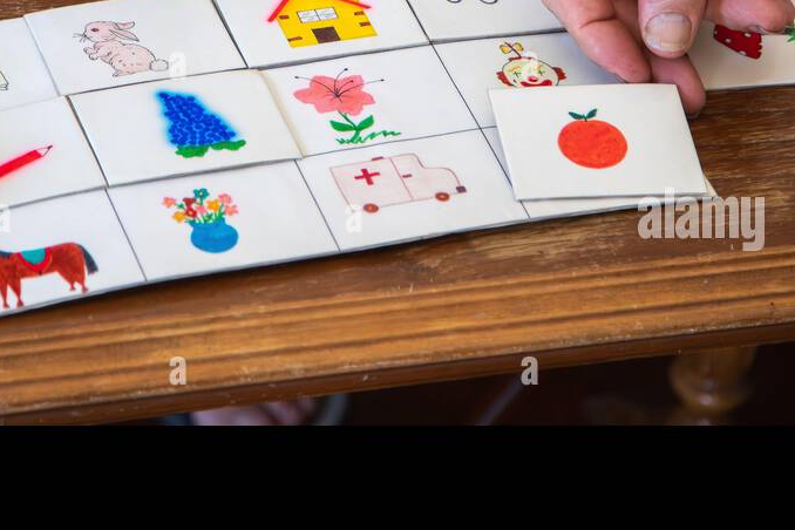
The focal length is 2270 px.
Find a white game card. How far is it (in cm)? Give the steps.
Location: (183, 126)
Edge pixels: (86, 133), (284, 123)
Apparent size = √((284 − 86)² + (133 − 123)²) = 198 px
Actual size ≈ 7.1 cm
Distance = focal length × actual size ÷ apparent size = 2270 × 7.1 ÷ 198 = 81.4 cm
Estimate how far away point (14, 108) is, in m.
0.81
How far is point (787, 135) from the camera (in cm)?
84.4
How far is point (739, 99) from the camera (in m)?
0.86
